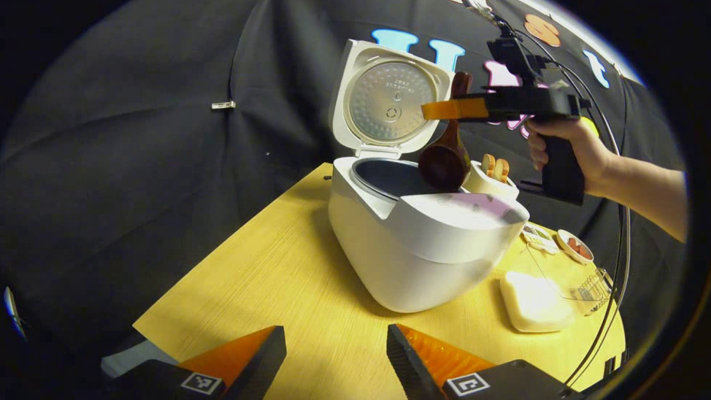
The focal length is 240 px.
Operator: Guess how far the surface at (274, 191) is from the lens. (in meters)
Robot: 0.924 m.
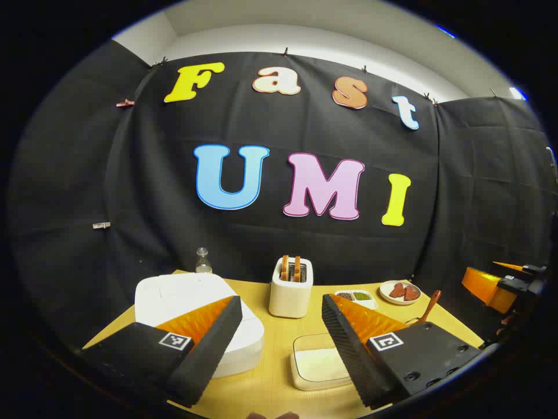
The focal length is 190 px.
Operator: Guess how far the surface at (201, 297) is from the lens. (in meters)
Robot: 0.382 m.
